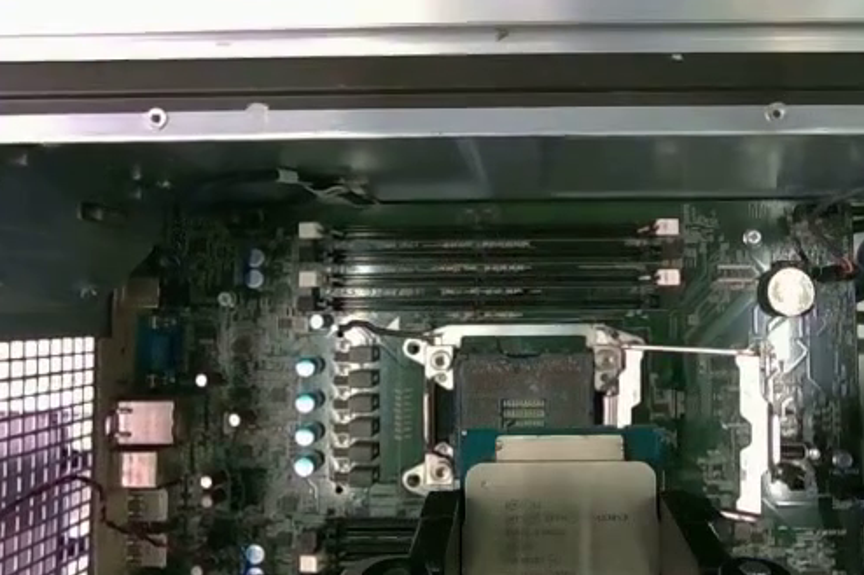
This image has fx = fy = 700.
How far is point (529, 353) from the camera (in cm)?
29.4
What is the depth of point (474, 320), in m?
0.298
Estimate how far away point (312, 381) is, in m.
0.298
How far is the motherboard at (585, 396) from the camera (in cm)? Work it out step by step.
True span ≈ 30.5 cm
Edge pixels: (117, 399), (857, 395)
Apparent span = √((857 − 117)² + (399 − 395)²) = 740 px
Depth = focal length × true span ÷ apparent span = 700 × 30.5 ÷ 740 = 28.9 cm
